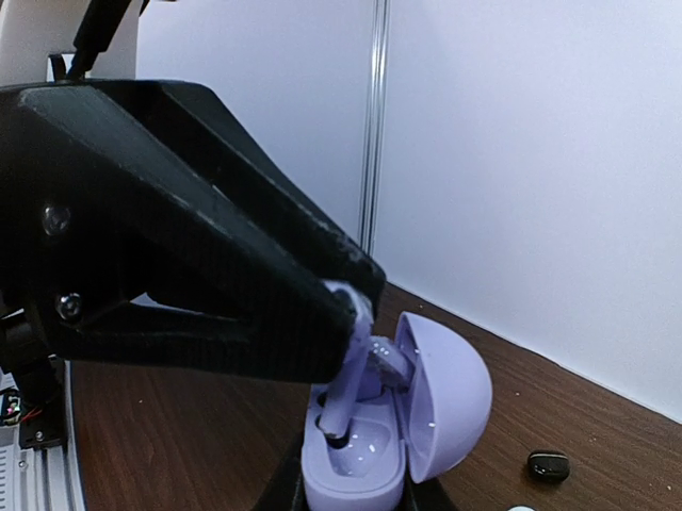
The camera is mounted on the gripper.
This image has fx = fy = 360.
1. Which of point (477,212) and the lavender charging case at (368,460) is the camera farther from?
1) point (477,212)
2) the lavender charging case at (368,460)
1
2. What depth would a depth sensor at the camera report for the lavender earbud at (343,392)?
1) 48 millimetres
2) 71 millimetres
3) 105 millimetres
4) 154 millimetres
2
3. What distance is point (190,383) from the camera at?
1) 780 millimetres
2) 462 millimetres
2
